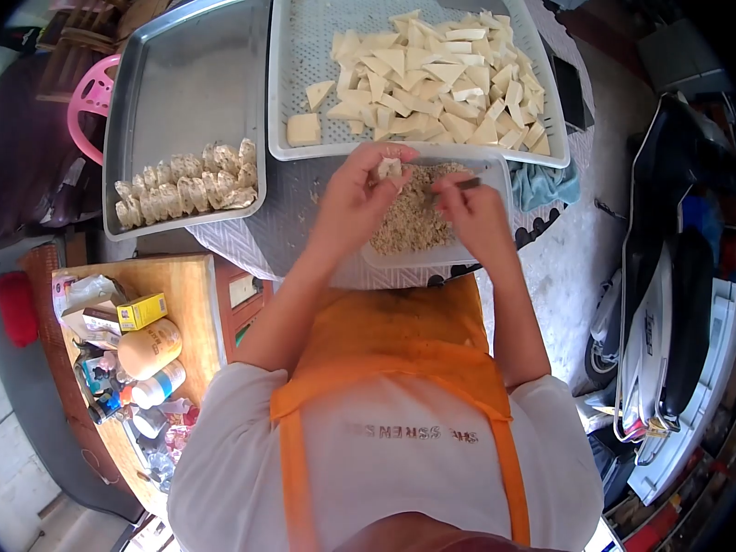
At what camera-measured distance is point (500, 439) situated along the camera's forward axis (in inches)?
7.44

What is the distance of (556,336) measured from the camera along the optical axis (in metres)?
1.175

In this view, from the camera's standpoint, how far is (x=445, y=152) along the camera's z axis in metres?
0.346

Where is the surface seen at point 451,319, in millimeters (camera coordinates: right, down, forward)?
(137, 69, 443)

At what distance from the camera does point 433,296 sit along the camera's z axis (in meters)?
0.458

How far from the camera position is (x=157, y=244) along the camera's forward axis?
3.297 feet

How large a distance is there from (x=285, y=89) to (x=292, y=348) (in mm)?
378

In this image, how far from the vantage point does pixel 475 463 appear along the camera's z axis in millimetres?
172

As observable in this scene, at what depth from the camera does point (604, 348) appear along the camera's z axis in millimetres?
878

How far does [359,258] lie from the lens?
0.419 metres

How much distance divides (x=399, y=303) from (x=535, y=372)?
0.227 m

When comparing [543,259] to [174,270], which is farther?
[543,259]

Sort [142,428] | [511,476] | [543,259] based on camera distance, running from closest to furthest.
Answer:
[511,476] < [142,428] < [543,259]

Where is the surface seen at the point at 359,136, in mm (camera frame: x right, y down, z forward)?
(-9, -203, 376)

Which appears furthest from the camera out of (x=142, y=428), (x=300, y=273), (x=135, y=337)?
(x=142, y=428)

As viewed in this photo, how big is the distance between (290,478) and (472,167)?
0.416 meters

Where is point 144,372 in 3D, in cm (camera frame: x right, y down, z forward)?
(-47.9, 20.5, 44.2)

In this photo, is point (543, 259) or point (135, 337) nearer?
point (135, 337)

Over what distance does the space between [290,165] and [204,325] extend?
0.423 metres

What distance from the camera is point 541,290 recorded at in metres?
1.140

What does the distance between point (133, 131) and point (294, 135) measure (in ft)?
1.126

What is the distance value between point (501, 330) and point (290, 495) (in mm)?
294

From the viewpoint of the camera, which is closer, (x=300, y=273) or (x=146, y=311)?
(x=300, y=273)
